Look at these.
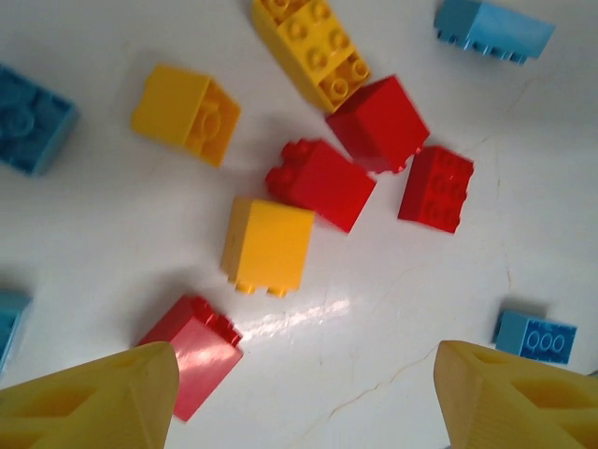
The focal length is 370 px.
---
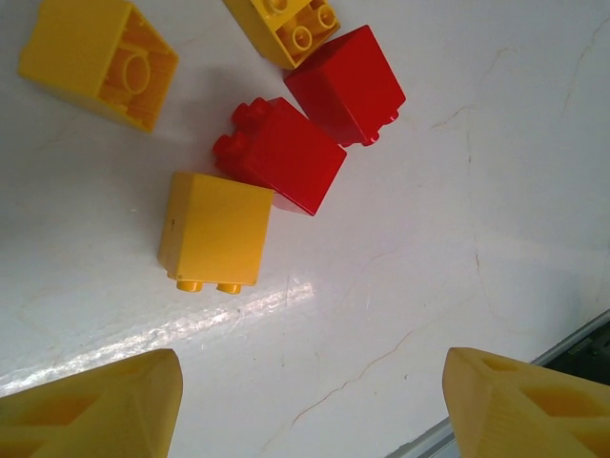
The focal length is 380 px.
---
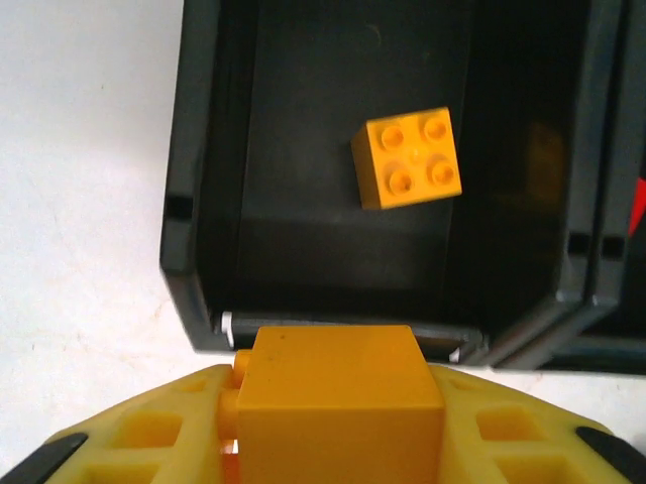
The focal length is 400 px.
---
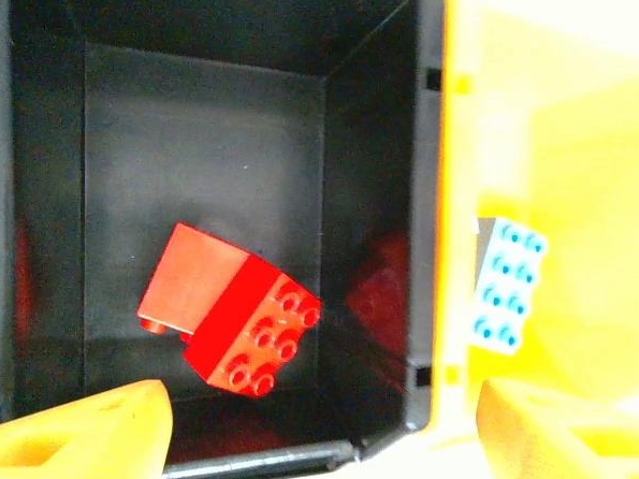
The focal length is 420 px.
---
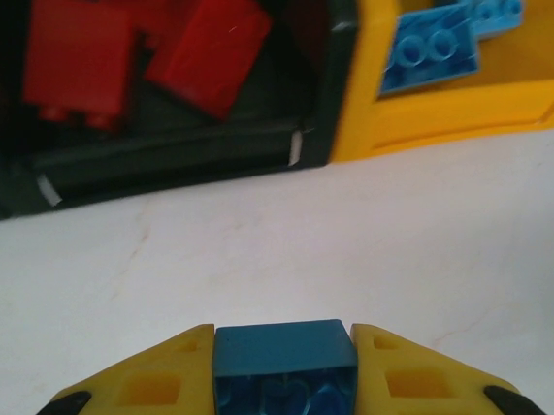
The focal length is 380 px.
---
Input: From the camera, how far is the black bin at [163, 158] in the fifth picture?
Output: About 13.6 centimeters.
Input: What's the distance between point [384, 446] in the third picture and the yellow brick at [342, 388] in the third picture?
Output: Just about 1.1 centimeters.
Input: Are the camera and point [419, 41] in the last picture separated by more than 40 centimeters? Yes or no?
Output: no
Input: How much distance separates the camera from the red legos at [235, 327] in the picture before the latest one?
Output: Approximately 15.3 centimeters.
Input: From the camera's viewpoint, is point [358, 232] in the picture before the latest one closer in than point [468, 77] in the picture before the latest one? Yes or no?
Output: no
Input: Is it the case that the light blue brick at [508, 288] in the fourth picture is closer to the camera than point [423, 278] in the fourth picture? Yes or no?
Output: no
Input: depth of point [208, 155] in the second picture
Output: 16.1 centimeters from the camera.
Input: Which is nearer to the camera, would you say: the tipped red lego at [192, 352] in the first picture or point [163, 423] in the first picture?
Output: Looks like point [163, 423] in the first picture.
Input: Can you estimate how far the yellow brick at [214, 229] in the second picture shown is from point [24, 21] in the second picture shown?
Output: 9.2 centimeters or so.
